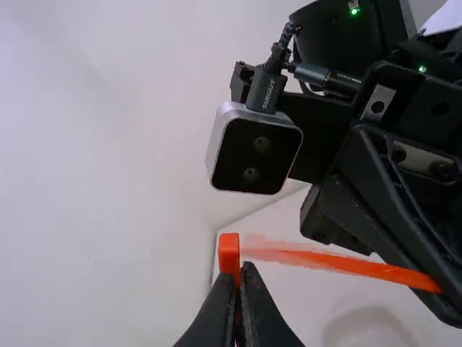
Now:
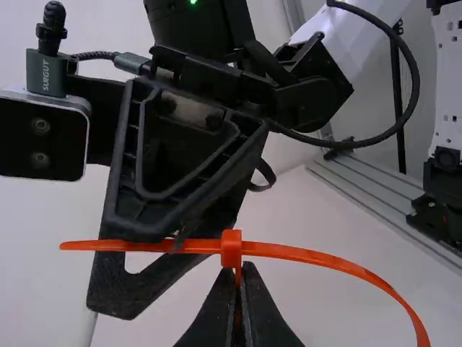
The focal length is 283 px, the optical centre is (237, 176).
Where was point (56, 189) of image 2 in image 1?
[171, 175]
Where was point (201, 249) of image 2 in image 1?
moved
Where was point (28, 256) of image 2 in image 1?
[161, 230]
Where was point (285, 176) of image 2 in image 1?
hidden
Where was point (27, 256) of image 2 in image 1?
[160, 231]
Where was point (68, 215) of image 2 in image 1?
[182, 197]
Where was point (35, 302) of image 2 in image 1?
[171, 266]
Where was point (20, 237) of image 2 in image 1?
[154, 215]
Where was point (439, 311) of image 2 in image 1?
out of view
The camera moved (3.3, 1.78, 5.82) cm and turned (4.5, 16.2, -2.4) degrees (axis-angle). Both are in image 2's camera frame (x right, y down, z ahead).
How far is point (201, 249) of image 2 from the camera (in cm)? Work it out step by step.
Same point in image 1: it moved, so can't triangulate
Depth ≈ 9.0 cm
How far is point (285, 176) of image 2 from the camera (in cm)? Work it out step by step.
Same point in image 1: hidden, so can't triangulate
Depth ≈ 92.7 cm
